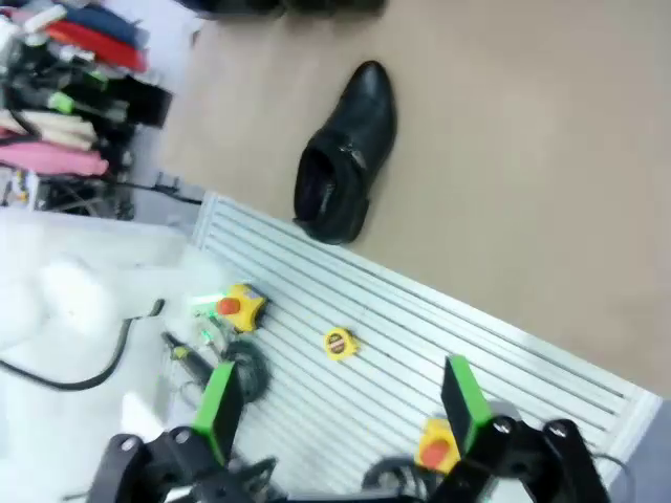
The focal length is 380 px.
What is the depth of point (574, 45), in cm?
37.1
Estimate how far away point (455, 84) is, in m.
0.46
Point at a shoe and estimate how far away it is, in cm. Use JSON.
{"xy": [343, 157], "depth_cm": 46.1}
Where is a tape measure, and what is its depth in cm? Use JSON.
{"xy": [339, 343], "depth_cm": 69.3}
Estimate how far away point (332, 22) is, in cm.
57.1
